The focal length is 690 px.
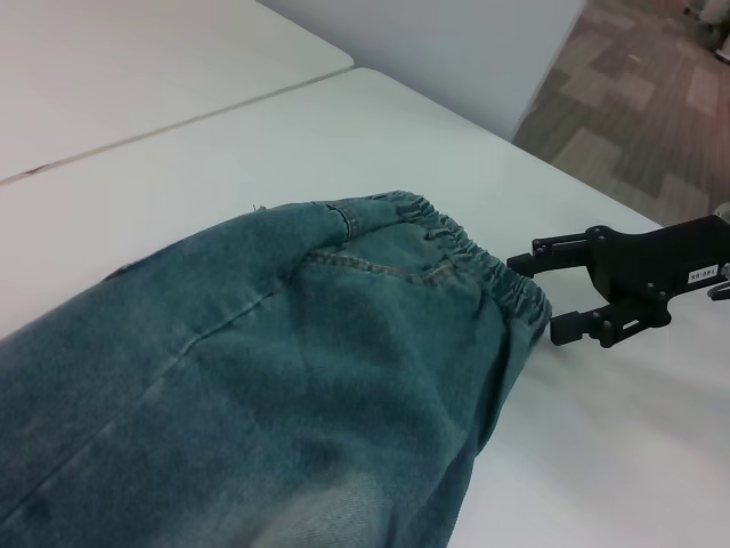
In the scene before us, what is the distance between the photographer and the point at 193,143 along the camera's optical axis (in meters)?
0.54

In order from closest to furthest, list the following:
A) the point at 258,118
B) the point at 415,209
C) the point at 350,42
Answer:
the point at 415,209 < the point at 258,118 < the point at 350,42

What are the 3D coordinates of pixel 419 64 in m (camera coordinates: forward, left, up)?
(0.823, -0.073, 0.251)

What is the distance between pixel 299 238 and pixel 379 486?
158mm

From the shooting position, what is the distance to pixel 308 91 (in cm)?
69.9

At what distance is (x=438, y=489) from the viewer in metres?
0.33

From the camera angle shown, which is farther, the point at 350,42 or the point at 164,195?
the point at 350,42

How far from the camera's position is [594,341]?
508 millimetres

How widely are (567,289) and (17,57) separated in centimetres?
47.1

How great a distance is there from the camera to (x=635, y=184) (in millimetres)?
2658

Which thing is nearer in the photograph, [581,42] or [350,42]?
[350,42]

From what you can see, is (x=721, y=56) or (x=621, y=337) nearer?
(x=621, y=337)

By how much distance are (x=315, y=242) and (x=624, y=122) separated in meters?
3.17

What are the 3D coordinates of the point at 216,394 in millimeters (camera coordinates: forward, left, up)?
(325, 66, -55)

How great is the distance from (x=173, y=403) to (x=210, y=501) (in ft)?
0.16

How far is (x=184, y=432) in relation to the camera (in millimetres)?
305

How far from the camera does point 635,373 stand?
49.3cm

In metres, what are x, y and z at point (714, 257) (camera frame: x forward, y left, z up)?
(0.431, -0.219, 0.012)

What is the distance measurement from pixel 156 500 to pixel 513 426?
212 millimetres

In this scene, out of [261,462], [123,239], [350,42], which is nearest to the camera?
[261,462]

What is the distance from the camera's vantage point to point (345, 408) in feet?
1.11

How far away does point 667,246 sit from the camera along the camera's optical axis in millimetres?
444

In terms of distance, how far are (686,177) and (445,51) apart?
2.47 m
